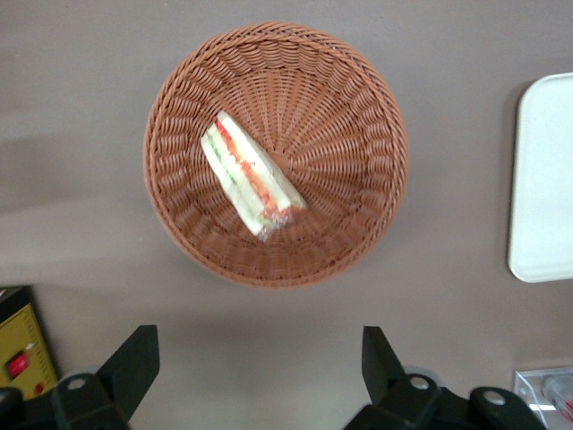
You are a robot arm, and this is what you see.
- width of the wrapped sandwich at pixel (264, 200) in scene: 56 millimetres
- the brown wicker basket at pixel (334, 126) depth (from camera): 407 millimetres
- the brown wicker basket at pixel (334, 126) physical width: 285 millimetres
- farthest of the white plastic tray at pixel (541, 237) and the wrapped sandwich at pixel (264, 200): the white plastic tray
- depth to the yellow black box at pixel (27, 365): 469 millimetres
